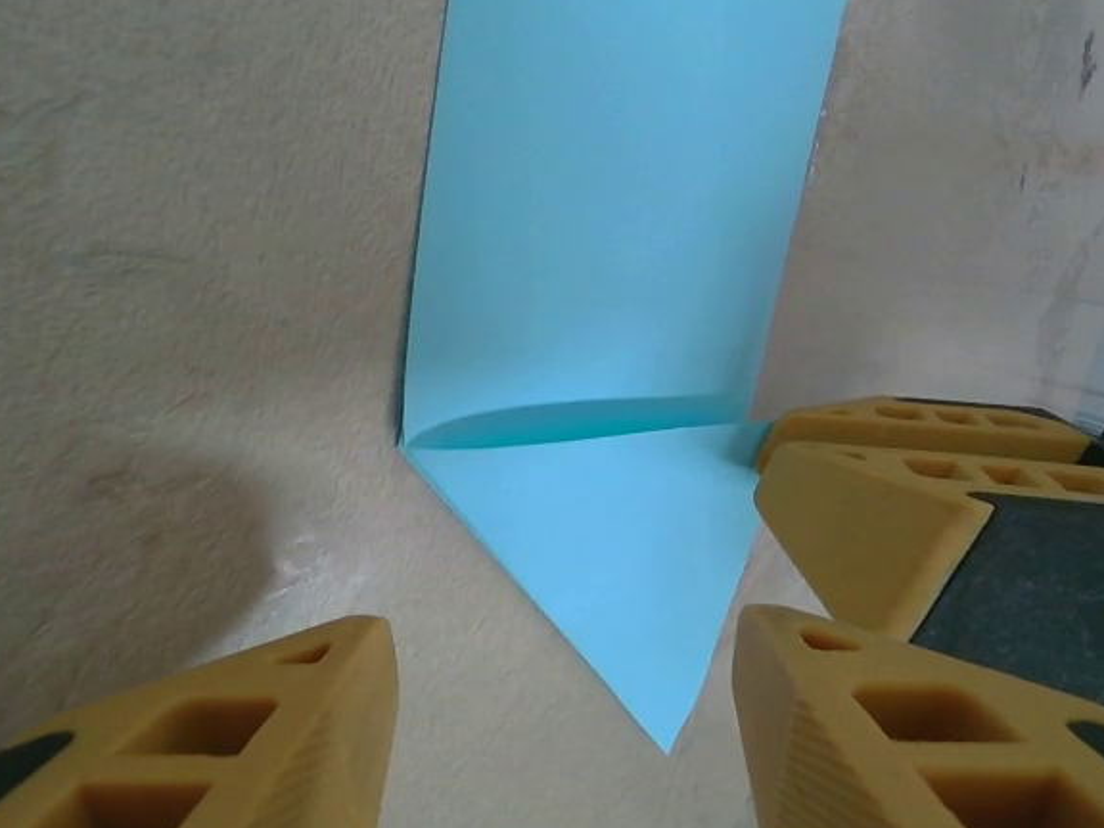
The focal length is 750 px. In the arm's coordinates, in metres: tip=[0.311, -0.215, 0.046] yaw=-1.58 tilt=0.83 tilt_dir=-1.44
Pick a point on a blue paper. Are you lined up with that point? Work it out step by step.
Blue paper: pixel (639, 58)
Going straight down, the gripper lands at: (407, 545)
Gap right in the picture: about 0.048 m
Gap up in the picture: about 0.070 m
Picture right, in the arm's axes = (cos(yaw), sin(yaw)) = (cos(-1.58), sin(-1.58)) = (-0.009, -1.000)
Picture up, in the arm's axes = (-sin(yaw), cos(yaw)) = (1.000, -0.009)
Move = gap right * picture right + gap up * picture up = 0.048 * (-0.009, -1.000) + 0.070 * (1.000, -0.009) = (0.070, -0.049) m
New position = tip + move = (0.311, -0.215) + (0.070, -0.049) = (0.381, -0.264) m
Length of the move = sqrt(0.070^2 + (-0.049)^2) = 0.085 m
Lined up (within 0.02 m)? 0.085 >= 0.02, so no
